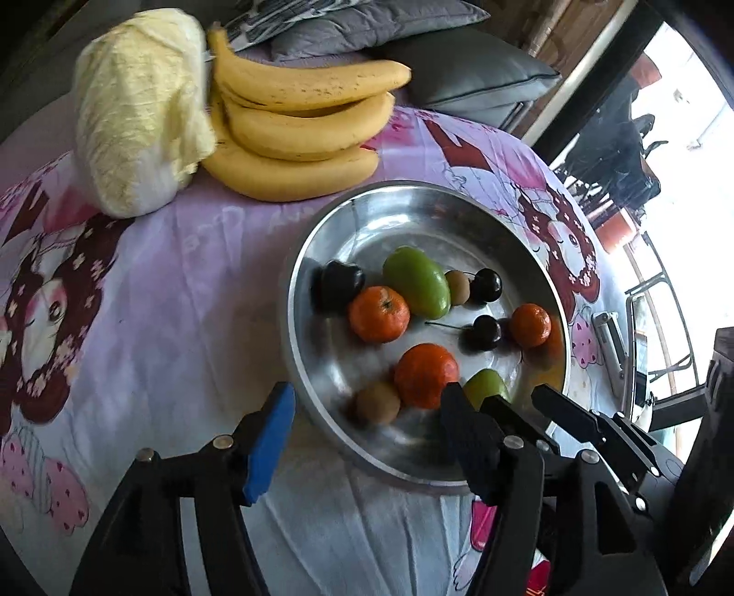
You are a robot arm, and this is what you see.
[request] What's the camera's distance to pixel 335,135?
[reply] 18.8 centimeters.
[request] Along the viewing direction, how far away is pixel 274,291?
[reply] 18.3 centimeters.
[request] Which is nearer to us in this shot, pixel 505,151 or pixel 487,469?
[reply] Pixel 487,469.
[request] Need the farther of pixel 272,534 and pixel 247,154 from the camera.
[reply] Pixel 247,154.
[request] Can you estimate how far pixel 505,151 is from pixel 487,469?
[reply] 47.2 centimeters.
